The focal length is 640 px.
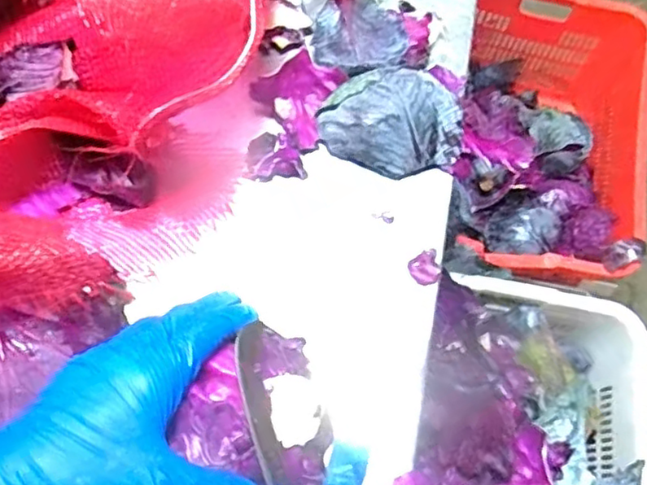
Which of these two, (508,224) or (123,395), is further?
(508,224)

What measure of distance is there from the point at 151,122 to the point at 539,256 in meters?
0.785

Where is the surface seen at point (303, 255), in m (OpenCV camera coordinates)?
(-0.016, 0.010, 0.501)

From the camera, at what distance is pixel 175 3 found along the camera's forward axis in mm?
395

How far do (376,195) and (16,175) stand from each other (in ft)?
0.896

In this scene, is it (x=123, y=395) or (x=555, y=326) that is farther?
(x=555, y=326)

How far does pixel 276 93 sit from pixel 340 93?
0.055 meters

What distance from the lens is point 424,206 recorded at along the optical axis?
0.512 m

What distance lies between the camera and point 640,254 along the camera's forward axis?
1.005 m

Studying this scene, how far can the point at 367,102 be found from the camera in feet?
1.657

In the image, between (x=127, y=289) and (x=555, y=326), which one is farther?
(x=555, y=326)

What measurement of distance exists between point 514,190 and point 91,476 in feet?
3.284

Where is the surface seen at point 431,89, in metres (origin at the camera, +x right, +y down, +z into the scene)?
(0.086, -0.122, 0.510)

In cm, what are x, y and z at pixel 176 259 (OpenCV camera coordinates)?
(-10.9, 1.2, 47.4)

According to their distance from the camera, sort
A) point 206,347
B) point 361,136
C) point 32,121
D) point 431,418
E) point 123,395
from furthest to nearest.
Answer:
point 431,418 → point 361,136 → point 32,121 → point 206,347 → point 123,395

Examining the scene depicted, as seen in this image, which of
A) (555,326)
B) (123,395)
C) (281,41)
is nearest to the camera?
(123,395)

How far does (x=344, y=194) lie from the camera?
51.5cm

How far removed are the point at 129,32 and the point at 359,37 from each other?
0.253m

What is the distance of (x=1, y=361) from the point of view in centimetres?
44.6

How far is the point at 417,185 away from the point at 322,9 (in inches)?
7.47

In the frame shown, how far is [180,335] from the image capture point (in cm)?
33.0

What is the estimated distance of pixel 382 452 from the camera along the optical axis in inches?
17.35

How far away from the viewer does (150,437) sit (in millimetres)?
294
